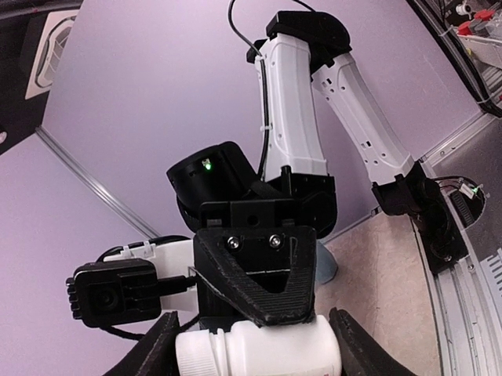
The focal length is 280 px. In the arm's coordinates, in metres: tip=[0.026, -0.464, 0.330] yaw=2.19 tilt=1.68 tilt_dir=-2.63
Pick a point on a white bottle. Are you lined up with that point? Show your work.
White bottle: at (300, 348)
Where the gripper would land, going straight down: (255, 325)
Error right in the picture: about 0.012 m
Error up in the picture: about -0.015 m
Picture right, in the arm's axes = (cos(yaw), sin(yaw)) = (cos(2.19), sin(2.19)) = (-0.580, 0.814)
Picture up, in the arm's axes = (-sin(yaw), cos(yaw)) = (-0.814, -0.580)
Move = error right * picture right + error up * picture up = 0.012 * (-0.580, 0.814) + (-0.015) * (-0.814, -0.580) = (0.005, 0.018) m
Target = tip + move = (0.026, -0.464) + (0.005, 0.018) = (0.031, -0.446) m
Length of the move = sqrt(0.005^2 + 0.018^2) = 0.019 m
Lined up (within 0.02 m)? 0.019 < 0.02, so yes
